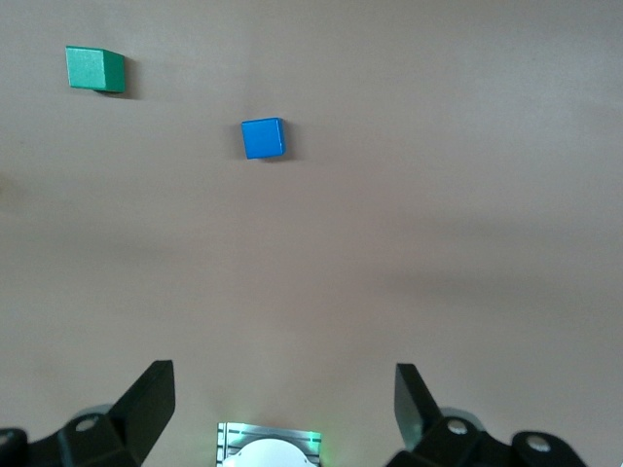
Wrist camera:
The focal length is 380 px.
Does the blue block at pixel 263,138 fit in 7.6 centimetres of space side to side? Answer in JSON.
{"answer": true}
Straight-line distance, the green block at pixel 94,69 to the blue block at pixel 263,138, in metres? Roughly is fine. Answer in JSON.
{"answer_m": 0.23}
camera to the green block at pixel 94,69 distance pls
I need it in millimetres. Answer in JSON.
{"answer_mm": 478}
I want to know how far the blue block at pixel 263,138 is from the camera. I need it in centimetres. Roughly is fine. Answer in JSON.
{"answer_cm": 51}
